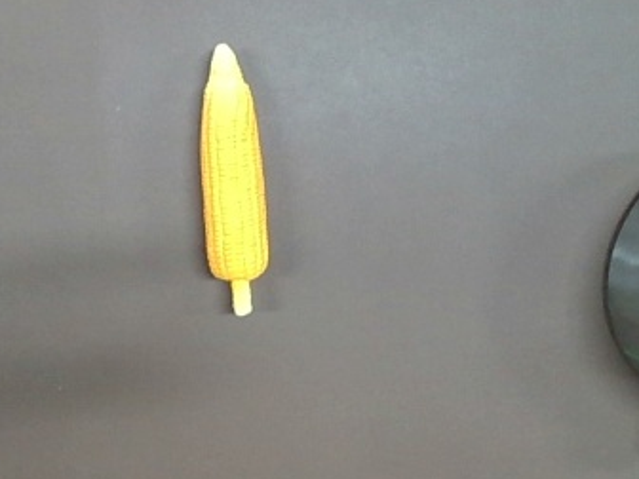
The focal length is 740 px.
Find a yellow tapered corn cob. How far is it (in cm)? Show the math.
Position in the image: (232, 162)
Edge pixels: (224, 44), (241, 313)
Apparent span = √((241 - 224)² + (313 - 44)²) = 270 px
True span ≈ 20.9 cm
Depth = focal length × true span / apparent span = 740 × 20.9 / 270 = 57.3 cm
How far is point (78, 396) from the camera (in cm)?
62.9
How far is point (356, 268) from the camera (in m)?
0.61
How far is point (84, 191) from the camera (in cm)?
59.9
